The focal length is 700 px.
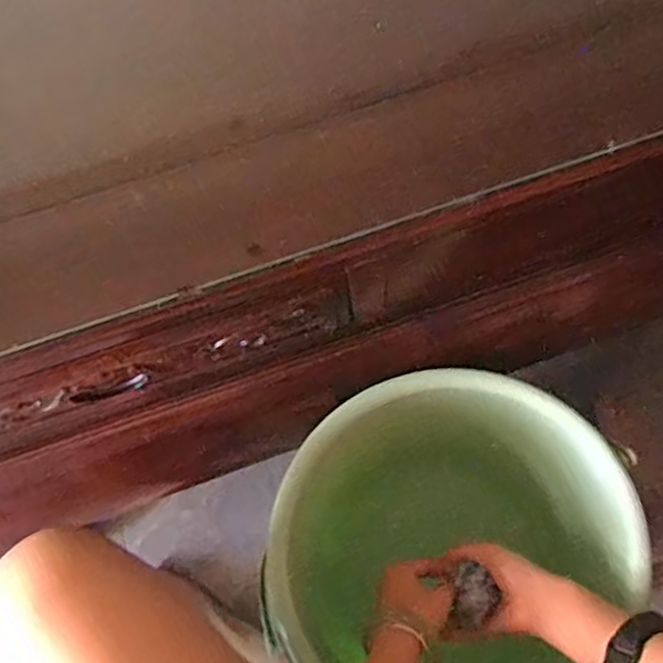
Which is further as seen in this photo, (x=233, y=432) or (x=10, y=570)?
(x=233, y=432)

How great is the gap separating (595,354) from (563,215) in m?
0.19

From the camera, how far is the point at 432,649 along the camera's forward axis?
556 millimetres

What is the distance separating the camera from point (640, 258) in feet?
2.87

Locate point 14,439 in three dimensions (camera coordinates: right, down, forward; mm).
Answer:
(-253, 88, 569)

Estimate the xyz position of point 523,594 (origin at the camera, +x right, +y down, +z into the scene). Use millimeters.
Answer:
(161, 221, 572)

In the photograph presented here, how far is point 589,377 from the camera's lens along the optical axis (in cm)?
93.3

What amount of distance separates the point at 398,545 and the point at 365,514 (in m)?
0.06

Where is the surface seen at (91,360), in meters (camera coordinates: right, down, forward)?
(-0.174, 0.022, 0.519)

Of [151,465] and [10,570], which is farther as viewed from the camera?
[151,465]

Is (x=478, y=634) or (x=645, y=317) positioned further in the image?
(x=645, y=317)

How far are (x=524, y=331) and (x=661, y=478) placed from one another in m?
0.27

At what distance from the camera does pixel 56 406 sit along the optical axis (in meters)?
0.54

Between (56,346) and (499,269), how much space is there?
0.59m

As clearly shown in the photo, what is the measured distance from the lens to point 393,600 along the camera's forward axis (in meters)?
0.58

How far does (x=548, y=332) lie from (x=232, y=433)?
467mm

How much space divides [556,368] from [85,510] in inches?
24.18

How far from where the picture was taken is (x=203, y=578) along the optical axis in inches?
33.50

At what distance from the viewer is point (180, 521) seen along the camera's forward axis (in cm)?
91.2

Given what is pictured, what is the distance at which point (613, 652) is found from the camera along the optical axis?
0.48m

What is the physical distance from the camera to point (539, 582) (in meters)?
0.57

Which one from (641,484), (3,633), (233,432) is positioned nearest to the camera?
(3,633)

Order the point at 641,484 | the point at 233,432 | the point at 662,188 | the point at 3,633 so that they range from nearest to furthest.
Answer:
1. the point at 3,633
2. the point at 233,432
3. the point at 662,188
4. the point at 641,484
